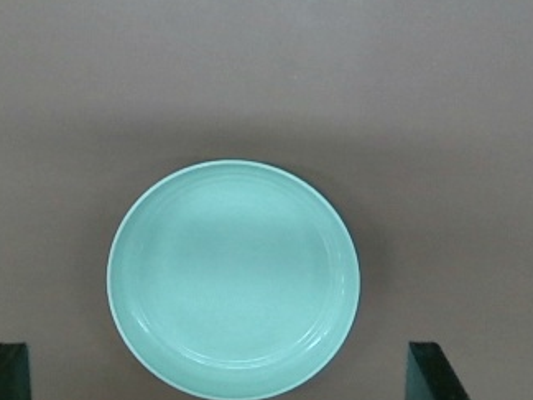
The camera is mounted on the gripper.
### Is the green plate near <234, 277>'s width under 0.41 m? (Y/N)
Y

